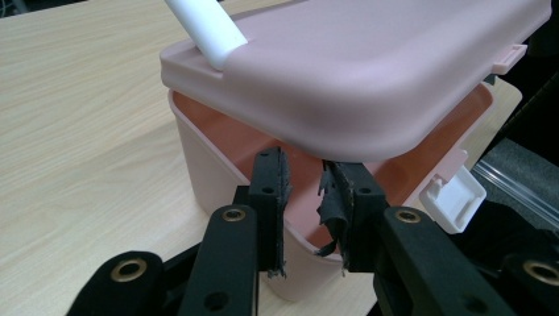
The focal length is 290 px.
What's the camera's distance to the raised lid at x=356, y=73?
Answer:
8.2 cm
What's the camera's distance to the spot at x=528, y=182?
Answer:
117.2 cm
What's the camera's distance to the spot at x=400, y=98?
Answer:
8.4 cm
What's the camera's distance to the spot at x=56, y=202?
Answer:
25.8 cm
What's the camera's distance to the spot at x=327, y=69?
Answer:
8.5 cm
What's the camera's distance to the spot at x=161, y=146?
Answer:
31.0 cm
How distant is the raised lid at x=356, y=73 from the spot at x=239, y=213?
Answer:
5.1 cm
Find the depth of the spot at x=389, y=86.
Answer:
8.2 cm
